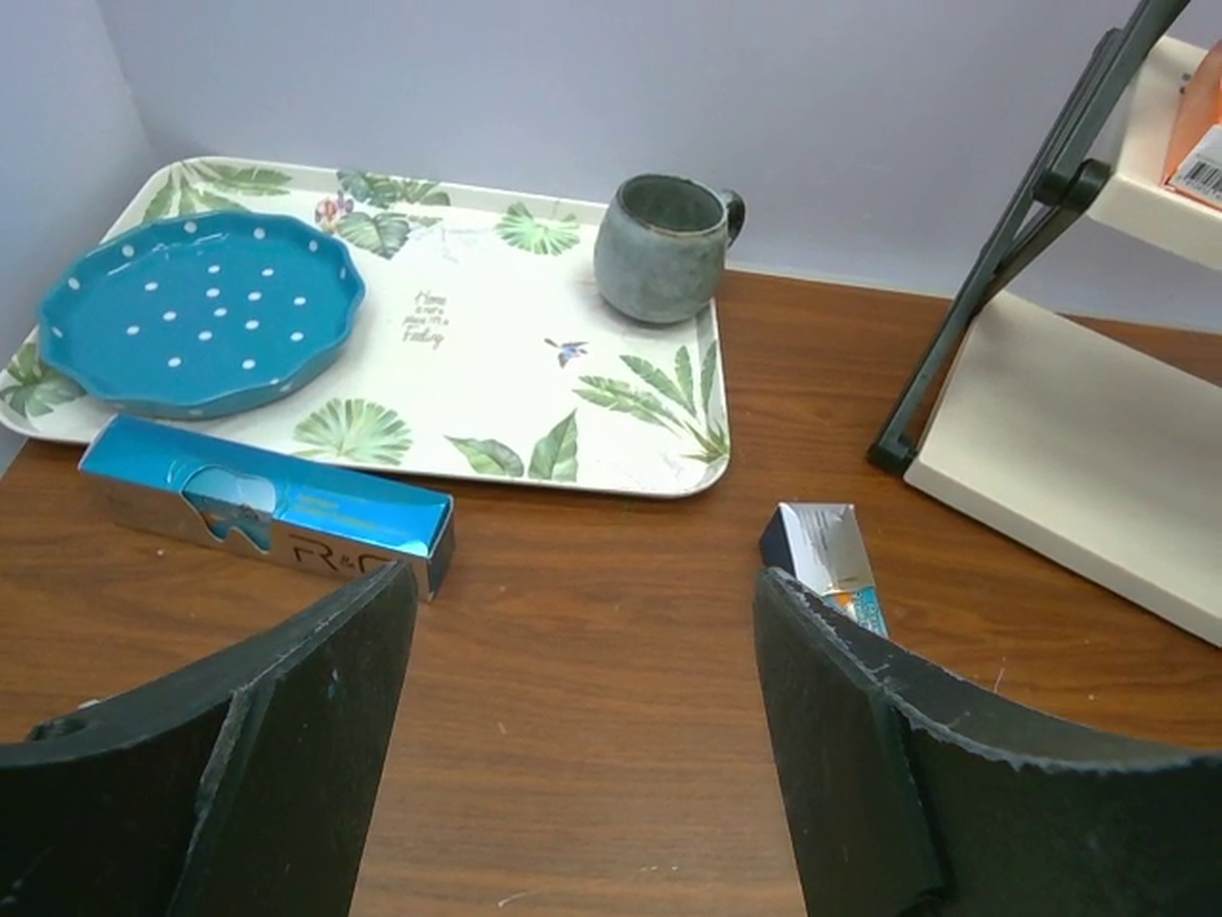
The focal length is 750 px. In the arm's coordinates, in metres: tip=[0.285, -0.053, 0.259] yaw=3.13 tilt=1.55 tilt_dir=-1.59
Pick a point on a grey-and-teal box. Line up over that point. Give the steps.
Grey-and-teal box: at (176, 482)
Spot straight below the gripper: (529, 872)
Gap right in the image ~ -0.195 m
Gap up in the image ~ 0.163 m
Image right, in the arm's axes = (cos(yaw), sin(yaw)) = (cos(3.13), sin(3.13)) = (-1.000, 0.012)
Image up, in the arm's axes = (-sin(yaw), cos(yaw)) = (-0.012, -1.000)
Move = gap right * image right + gap up * image up = -0.195 * (-1.000, 0.012) + 0.163 * (-0.012, -1.000) = (0.193, -0.165) m
New position = tip + move = (0.285, -0.053) + (0.193, -0.165) = (0.478, -0.218) m
Distance to move = sqrt(0.193**2 + (-0.165)**2) = 0.254 m
Lined up to begin with (within 0.02 m)? 0.254 >= 0.02, so no
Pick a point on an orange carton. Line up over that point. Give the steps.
Orange carton: at (1194, 151)
Spot straight below the gripper: (529, 872)
Gap right in the image ~ 0.261 m
Gap up in the image ~ 0.232 m
Image right, in the arm's axes = (cos(yaw), sin(yaw)) = (cos(3.13), sin(3.13)) = (-1.000, 0.012)
Image up, in the arm's axes = (-sin(yaw), cos(yaw)) = (-0.012, -1.000)
Move = gap right * image right + gap up * image up = 0.261 * (-1.000, 0.012) + 0.232 * (-0.012, -1.000) = (-0.264, -0.229) m
New position = tip + move = (0.285, -0.053) + (-0.264, -0.229) = (0.021, -0.282) m
Distance to move = sqrt((-0.264)**2 + (-0.229)**2) = 0.349 m
Lined up to begin with (within 0.02 m)? 0.349 >= 0.02, so no
